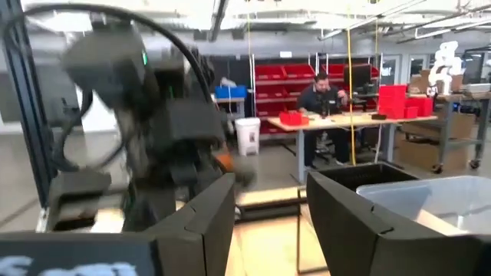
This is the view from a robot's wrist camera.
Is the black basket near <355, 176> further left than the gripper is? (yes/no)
no
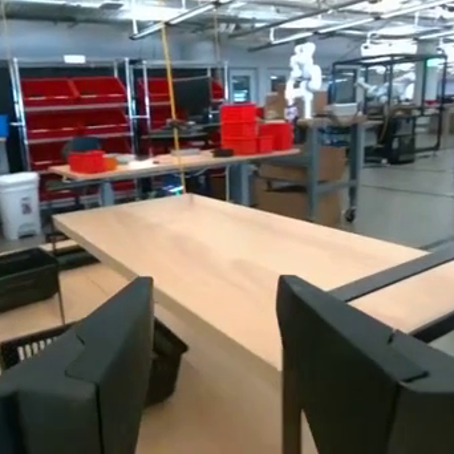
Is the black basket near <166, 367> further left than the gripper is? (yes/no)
yes
